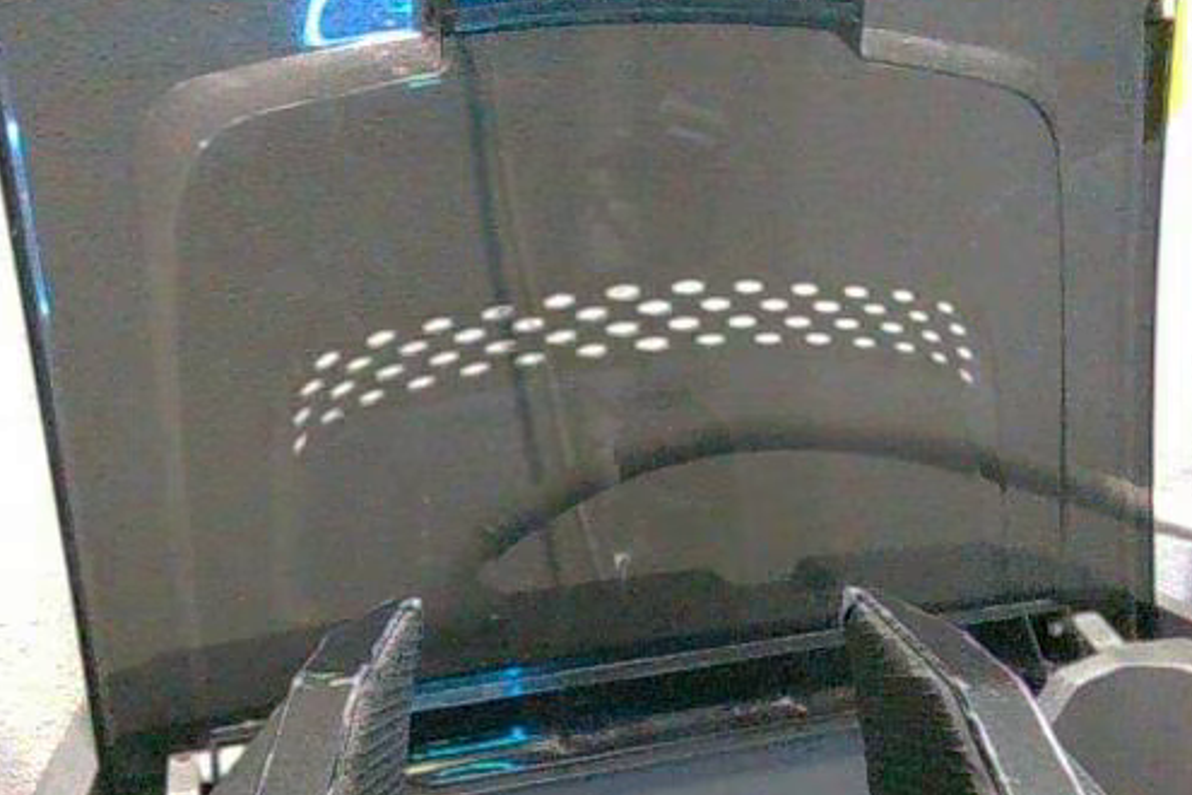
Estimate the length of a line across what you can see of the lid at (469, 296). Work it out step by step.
True size ~ 42.5 cm
Opposite edges: (40, 365), (1157, 187)
Apparent size = sqrt((1157 - 40)**2 + (365 - 187)**2) = 1131 px
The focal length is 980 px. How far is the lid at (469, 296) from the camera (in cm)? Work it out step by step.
Depth = focal length * true size / apparent size = 980 * 42.5 / 1131 = 36.8 cm
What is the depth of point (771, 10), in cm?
33.6
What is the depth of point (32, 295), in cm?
30.9
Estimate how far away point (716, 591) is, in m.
0.40
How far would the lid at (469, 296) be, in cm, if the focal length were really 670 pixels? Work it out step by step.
Depth = focal length * true size / apparent size = 670 * 42.5 / 1131 = 25.2 cm
